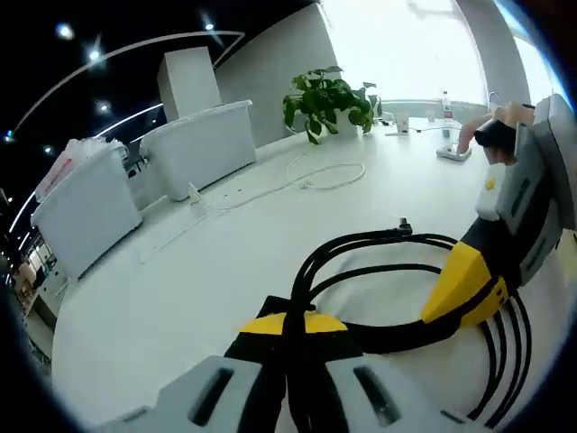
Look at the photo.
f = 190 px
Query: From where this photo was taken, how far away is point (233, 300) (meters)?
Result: 0.157 meters
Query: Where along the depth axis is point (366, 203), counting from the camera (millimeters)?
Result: 244 millimeters
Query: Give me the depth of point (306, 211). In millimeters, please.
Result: 265 millimeters
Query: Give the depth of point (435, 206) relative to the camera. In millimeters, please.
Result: 196 millimeters
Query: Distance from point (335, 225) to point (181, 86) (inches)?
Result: 115.9 inches
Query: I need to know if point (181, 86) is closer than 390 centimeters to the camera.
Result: yes
